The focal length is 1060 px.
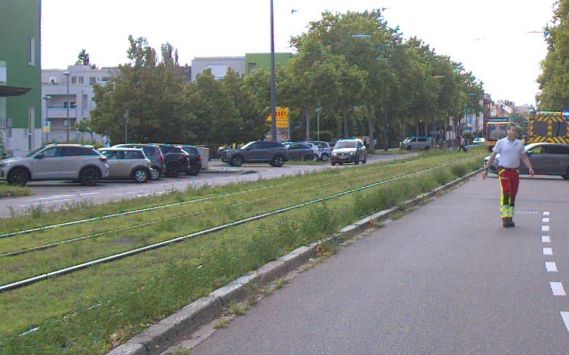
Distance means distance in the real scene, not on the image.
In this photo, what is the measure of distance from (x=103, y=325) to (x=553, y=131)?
47946 millimetres

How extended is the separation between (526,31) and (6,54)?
3349 centimetres

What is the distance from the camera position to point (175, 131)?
71057 millimetres

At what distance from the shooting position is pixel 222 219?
19.9 metres

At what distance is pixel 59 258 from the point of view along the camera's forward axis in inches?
564

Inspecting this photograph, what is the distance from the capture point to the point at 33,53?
207ft

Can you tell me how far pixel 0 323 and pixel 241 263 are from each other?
2620 millimetres

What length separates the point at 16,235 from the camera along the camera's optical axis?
1779 centimetres

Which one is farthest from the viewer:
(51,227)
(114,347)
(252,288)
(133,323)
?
(51,227)

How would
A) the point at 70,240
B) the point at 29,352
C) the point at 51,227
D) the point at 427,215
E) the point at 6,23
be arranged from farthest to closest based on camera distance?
1. the point at 6,23
2. the point at 427,215
3. the point at 51,227
4. the point at 70,240
5. the point at 29,352

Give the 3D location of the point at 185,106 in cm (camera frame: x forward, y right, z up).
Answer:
(7122, -644, 448)

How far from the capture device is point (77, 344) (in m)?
7.02

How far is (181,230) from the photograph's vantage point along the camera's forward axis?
18050mm

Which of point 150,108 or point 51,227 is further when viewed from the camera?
point 150,108

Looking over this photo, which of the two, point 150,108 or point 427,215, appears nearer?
point 427,215

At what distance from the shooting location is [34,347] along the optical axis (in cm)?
754

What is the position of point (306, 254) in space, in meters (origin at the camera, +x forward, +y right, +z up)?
(12.95, 0.27, -0.89)

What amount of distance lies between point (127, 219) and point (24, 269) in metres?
7.89

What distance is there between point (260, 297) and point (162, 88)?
206 ft

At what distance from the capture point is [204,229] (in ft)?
60.9

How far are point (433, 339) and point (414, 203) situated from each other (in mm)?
14170

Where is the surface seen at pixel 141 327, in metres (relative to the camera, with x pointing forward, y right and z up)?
(8.14, -1.04, -1.05)

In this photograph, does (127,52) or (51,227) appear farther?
(127,52)
